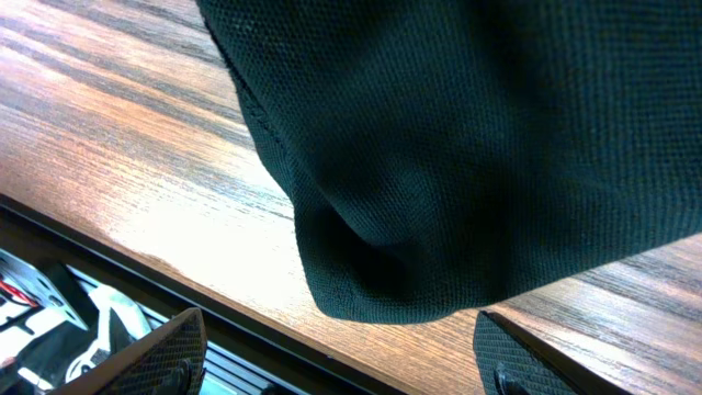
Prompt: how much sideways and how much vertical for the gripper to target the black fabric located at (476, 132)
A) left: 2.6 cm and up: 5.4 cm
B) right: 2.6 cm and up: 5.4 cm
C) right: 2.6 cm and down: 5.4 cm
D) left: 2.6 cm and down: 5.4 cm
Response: B

